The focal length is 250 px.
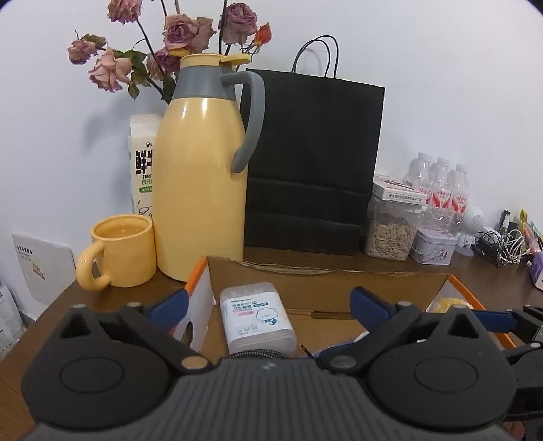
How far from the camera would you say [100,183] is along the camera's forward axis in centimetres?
56.5

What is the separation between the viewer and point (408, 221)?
44.2 centimetres

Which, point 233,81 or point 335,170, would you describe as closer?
point 233,81

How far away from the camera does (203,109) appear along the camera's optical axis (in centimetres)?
28.1

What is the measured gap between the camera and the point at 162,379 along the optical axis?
0.050m

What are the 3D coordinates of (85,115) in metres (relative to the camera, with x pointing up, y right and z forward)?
(0.297, -0.494, 0.499)

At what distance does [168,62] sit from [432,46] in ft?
1.971

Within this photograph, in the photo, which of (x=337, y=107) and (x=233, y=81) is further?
(x=337, y=107)

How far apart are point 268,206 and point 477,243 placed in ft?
1.986

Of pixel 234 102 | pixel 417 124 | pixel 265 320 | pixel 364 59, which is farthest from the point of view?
pixel 417 124

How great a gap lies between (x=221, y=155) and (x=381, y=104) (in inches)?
11.59

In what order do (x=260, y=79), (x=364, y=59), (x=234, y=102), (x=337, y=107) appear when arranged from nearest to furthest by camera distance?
1. (x=260, y=79)
2. (x=234, y=102)
3. (x=337, y=107)
4. (x=364, y=59)

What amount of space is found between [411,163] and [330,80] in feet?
0.961

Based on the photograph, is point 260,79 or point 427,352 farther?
point 260,79

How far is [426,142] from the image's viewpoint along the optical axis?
0.505m

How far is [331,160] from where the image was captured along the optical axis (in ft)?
1.403

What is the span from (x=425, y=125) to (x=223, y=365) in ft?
2.110

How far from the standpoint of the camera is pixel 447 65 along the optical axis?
0.423 meters

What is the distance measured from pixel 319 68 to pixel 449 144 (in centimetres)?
37.7

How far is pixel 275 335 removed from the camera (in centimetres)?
21.4

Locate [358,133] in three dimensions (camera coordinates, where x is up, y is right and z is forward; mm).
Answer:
(163, 154, 403)

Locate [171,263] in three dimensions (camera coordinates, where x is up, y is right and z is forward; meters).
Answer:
(-0.052, -0.139, 0.337)

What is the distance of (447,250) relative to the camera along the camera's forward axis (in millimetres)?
457
